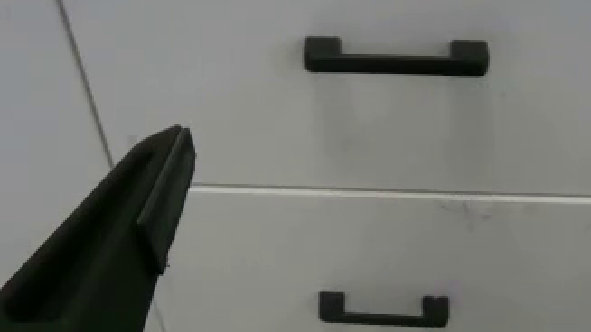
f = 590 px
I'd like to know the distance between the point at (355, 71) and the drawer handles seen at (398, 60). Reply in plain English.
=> The distance of the point at (355, 71) from the drawer handles seen at (398, 60) is about 2.4 centimetres.
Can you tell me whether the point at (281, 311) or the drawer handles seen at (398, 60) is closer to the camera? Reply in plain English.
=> Checking the point at (281, 311) against the drawer handles seen at (398, 60), the one with less depth is the drawer handles seen at (398, 60).
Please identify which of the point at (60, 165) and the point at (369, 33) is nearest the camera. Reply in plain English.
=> Measured from the camera, the closer of the point at (60, 165) and the point at (369, 33) is the point at (369, 33).
